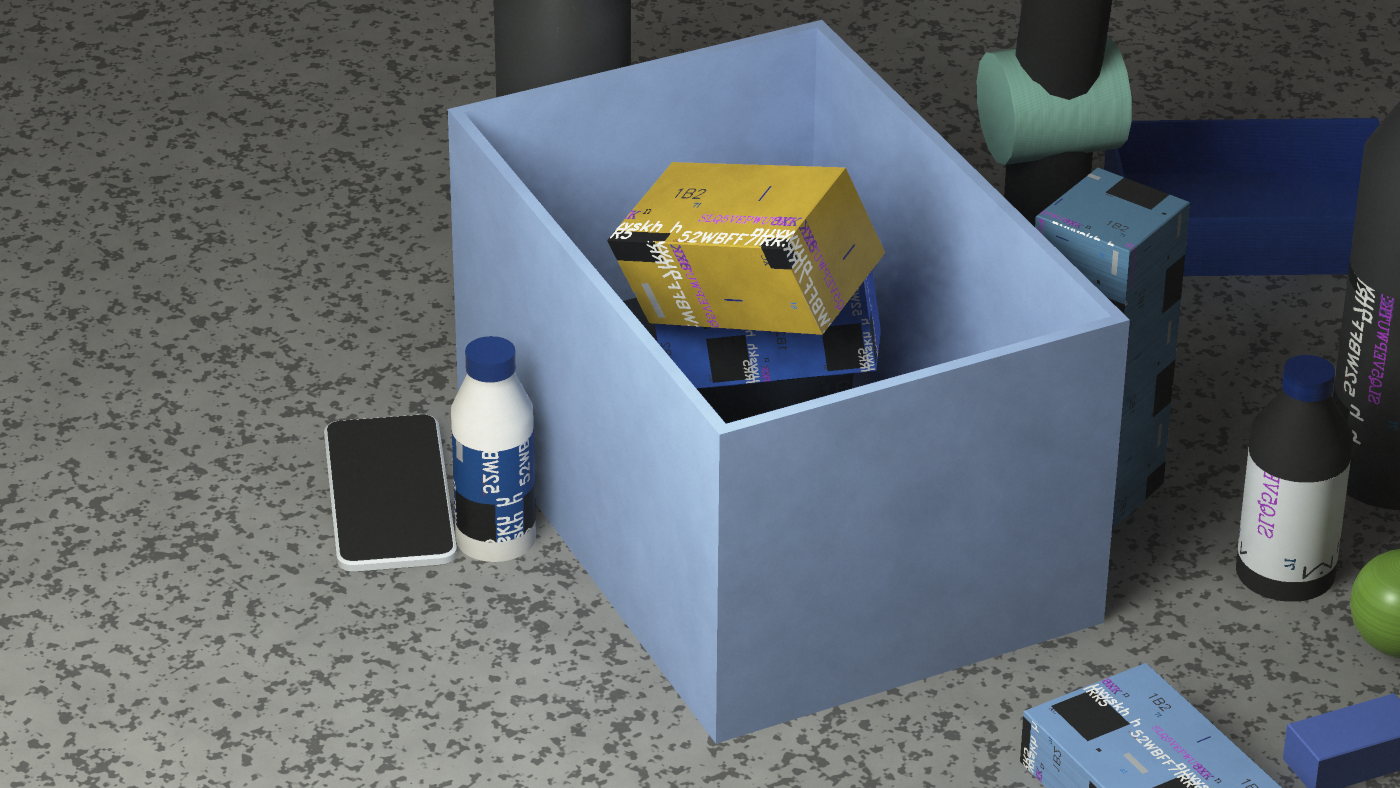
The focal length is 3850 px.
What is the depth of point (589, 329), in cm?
224.2
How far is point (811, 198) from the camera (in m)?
2.231
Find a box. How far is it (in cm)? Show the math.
Location: (747, 246)
Endpoints: (608, 243), (884, 252)
Apparent size = sqrt((884 - 608)^2 + (252 - 243)^2) = 276 px
Physical size: about 16.4 cm
Depth = focal length * physical size / apparent size = 3850 * 16.4 / 276 = 228.8 cm
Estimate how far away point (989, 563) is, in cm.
224.5
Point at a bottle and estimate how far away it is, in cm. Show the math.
Location: (493, 455)
Endpoints: (452, 450), (533, 447)
Apparent size = sqrt((533 - 452)^2 + (450 - 447)^2) = 81 px
Physical size: about 4.9 cm
Depth = focal length * physical size / apparent size = 3850 * 4.9 / 81 = 232.9 cm
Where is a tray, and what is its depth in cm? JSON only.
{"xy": [1255, 189], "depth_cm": 271.3}
